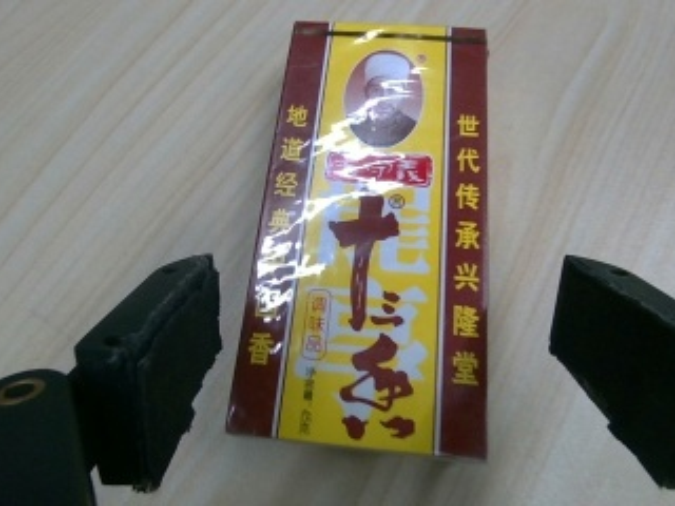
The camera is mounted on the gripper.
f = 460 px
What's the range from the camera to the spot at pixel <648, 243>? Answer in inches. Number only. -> 5.3
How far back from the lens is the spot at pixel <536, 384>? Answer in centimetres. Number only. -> 12.5
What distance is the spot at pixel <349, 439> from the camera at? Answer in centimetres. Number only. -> 10.1
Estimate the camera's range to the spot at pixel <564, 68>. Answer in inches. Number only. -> 6.2
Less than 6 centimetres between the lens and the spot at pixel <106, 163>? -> Nope
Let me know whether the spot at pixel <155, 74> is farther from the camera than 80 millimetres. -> Yep
